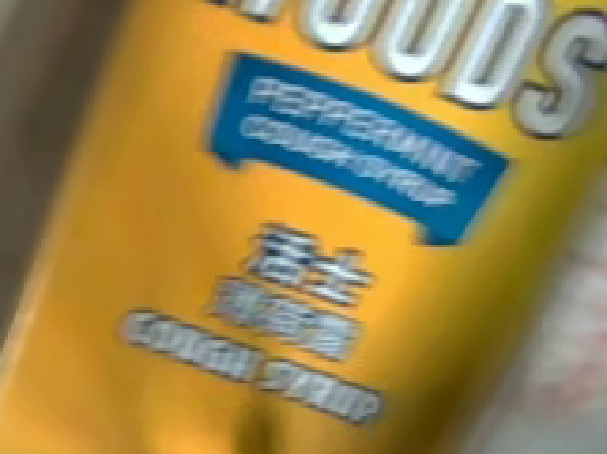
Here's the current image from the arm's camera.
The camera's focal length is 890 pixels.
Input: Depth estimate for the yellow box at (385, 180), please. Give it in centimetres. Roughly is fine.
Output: ~9 centimetres
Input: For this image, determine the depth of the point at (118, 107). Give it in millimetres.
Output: ~89 millimetres
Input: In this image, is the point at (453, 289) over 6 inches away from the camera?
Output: nope
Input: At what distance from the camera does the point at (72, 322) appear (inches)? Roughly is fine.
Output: ~4 inches
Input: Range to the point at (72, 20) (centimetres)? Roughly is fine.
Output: ~17 centimetres
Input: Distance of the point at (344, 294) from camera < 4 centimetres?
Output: nope
